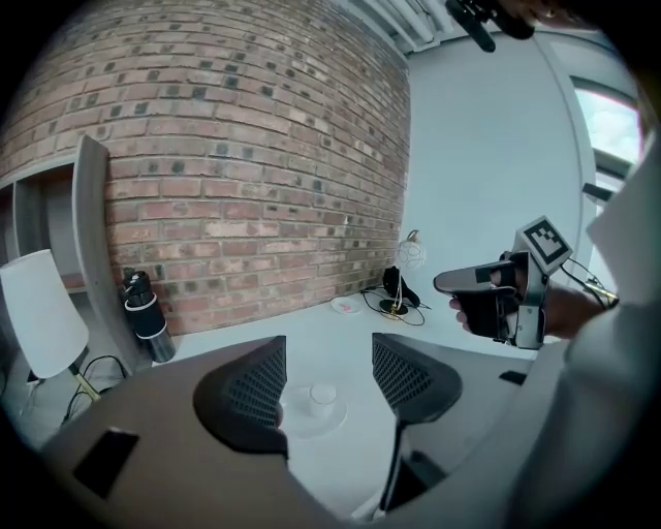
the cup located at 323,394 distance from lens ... 12.1 inches.
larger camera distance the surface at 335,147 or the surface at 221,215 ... The surface at 335,147.
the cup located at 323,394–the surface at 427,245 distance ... 37.2 inches.
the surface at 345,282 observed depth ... 31.6 inches.
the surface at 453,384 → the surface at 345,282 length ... 30.2 inches.
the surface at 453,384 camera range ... 1.5 inches.
